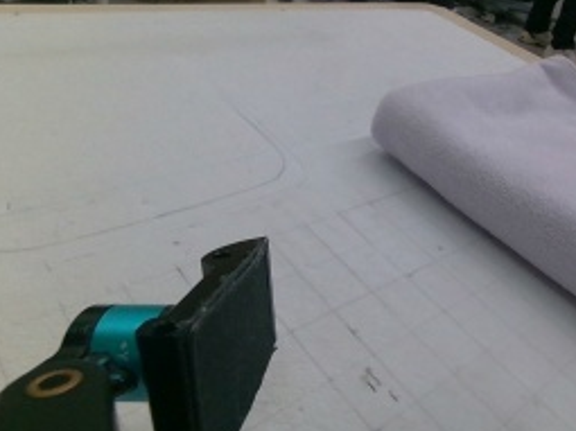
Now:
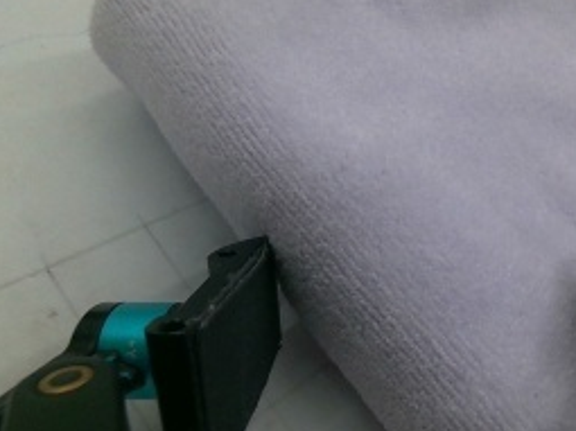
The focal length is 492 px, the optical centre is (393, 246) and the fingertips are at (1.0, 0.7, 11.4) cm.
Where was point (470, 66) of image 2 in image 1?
[520, 128]
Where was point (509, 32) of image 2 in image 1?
[535, 118]
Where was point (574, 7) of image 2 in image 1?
[566, 108]
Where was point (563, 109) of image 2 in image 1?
[566, 143]
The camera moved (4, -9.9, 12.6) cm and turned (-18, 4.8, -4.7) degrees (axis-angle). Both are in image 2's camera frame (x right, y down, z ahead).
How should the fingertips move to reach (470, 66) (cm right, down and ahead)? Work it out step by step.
Same point in image 1: (520, 128)
Lens distortion: small
Without the rotation = (520, 128) rotated by (18, -4.8, 4.7) degrees = (508, -39)
Parallax in y = -39 - 66 = -105 px
Pixels from centre = -39 - 246 = -285 px
Depth = (focal length * move down - pixels from centre * move ahead) / parallax = (492 * (-9.9) - (-285) * 12.6) / (-105) = (-4870.8 - (-3591)) / (-105) = -1279.8 / (-105) = 12.2 cm
Right of the camera = (x - centre x) * depth / focal length = (470 - 393) * 12.2 / 492 = 1.9 cm
Down from the camera = (y - centre y) * depth / focal length = (66 - 246) * 12.2 / 492 = -4.5 cm
Offset = (right, down, depth) - fingertips = (1.9, -4.5, 12.2) - (1.0, 0.7, 11.4) = (0.9, -5.2, 0.8) cm
Between the fingers? no
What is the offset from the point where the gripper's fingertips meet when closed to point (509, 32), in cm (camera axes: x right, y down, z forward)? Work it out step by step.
Same point in image 1: (535, 118)
Lens distortion: small
Without the rotation = (535, 118) rotated by (18, -4.8, 4.7) degrees = (526, -50)
Parallax in y = -50 - 32 = -82 px
Pixels from centre = -50 - 246 = -296 px
Depth = (focal length * move down - pixels from centre * move ahead) / parallax = (492 * (-9.9) - (-296) * 12.6) / (-82) = (-4870.8 - (-3729.6)) / (-82) = -1141.2 / (-82) = 13.9 cm
Right of the camera = (x - centre x) * depth / focal length = (509 - 393) * 13.9 / 492 = 3.3 cm
Down from the camera = (y - centre y) * depth / focal length = (32 - 246) * 13.9 / 492 = -6.0 cm
Offset = (right, down, depth) - fingertips = (3.3, -6.0, 13.9) - (1.0, 0.7, 11.4) = (2.3, -6.7, 2.5) cm
Between the fingers? no
